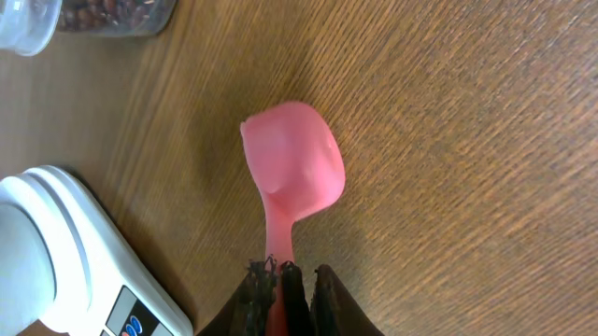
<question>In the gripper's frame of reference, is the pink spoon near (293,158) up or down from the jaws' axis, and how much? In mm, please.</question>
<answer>Shift 23 millimetres up.</answer>
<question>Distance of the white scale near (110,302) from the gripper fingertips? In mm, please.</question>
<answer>Around 214 millimetres, I'd say.</answer>
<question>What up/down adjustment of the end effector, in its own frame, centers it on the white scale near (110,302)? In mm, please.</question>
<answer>Shift 123 millimetres down.</answer>
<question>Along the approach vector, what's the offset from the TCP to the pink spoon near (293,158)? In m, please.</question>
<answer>The pink spoon near (293,158) is 0.04 metres ahead.</answer>
